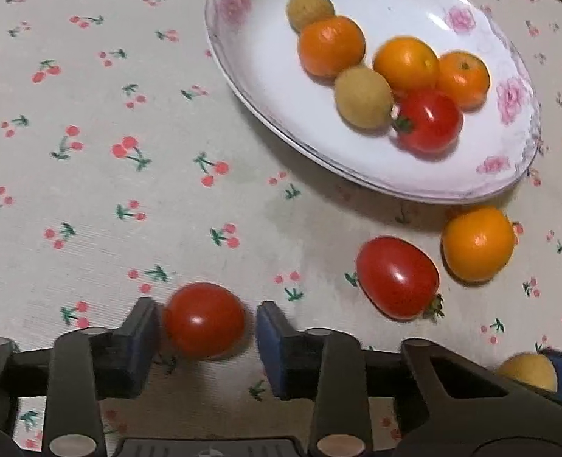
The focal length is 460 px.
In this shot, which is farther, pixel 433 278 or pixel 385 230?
pixel 385 230

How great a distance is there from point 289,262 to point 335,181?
0.152ft

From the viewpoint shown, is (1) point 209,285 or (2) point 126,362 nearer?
(2) point 126,362

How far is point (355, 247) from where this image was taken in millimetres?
199

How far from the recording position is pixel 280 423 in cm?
16.4

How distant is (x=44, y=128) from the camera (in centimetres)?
18.7

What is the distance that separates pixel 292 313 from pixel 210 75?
0.124 metres

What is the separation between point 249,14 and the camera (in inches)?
8.77

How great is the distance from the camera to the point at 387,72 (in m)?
0.213

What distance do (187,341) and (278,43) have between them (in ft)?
0.533

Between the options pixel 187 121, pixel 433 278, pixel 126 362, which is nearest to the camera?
pixel 126 362

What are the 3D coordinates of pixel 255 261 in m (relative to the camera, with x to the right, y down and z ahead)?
(-0.011, 0.014, 0.187)

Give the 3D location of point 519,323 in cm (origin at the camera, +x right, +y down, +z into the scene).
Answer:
(12.1, 4.8, 20.3)

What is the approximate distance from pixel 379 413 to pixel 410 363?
9.0 cm

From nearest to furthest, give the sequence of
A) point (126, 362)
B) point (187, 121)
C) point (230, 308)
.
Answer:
1. point (126, 362)
2. point (230, 308)
3. point (187, 121)

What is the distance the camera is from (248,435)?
16.0 centimetres

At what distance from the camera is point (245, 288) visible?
0.597 ft

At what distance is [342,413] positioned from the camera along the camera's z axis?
74 millimetres

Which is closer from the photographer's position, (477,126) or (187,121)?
(187,121)

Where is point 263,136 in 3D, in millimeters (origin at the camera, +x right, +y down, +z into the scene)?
(-8, -43, 211)

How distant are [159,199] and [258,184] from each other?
0.146 ft

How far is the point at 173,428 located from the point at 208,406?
1.6 centimetres

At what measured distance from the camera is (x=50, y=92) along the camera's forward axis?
0.639 ft
